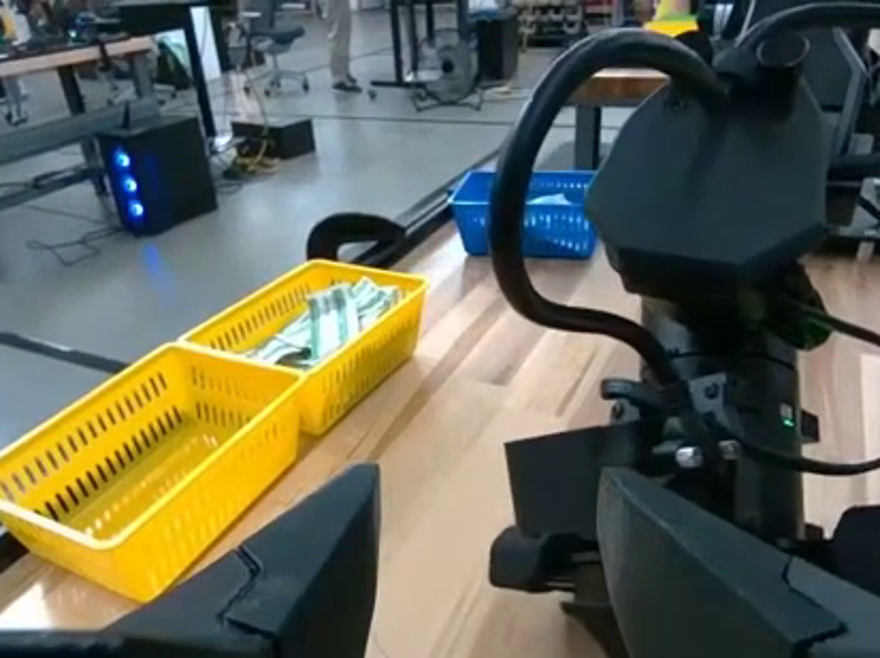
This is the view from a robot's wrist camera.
1. Do you know how wide the yellow bin at pixel column 128, row 480 is (inches)?
6.4
2. What's the z-distance of the blue bin at pixel column 561, row 235 from the camera (inches)?
26.3
3. what depth is the yellow bin at pixel column 128, row 480 at
Give it in inches.
16.5
